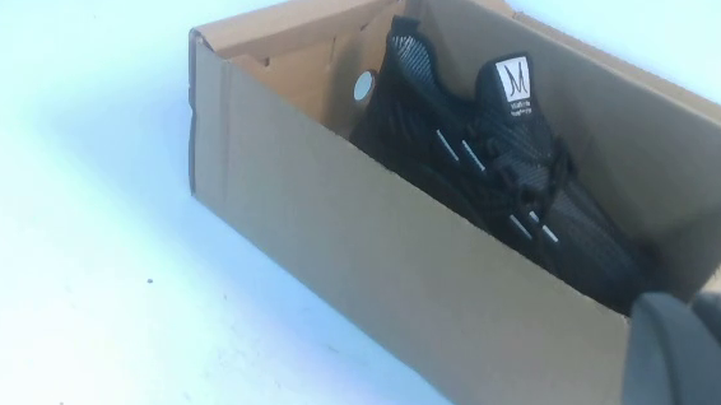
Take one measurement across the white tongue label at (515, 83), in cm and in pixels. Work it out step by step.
Physical span ~ 3.7 cm
Endpoints: (510, 58), (521, 113)
Span in pixels = sqrt((521 - 510)**2 + (113 - 58)**2) = 56 px
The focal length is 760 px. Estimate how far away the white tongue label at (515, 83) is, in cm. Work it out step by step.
Depth = focal length * physical span / span in pixels = 760 * 3.7 / 56 = 50.2 cm
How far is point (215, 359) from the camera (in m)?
0.429
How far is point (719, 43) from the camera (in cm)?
75.7
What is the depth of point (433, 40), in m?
0.606
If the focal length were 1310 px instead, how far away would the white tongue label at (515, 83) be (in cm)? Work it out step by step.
Depth = focal length * physical span / span in pixels = 1310 * 3.7 / 56 = 86.6 cm
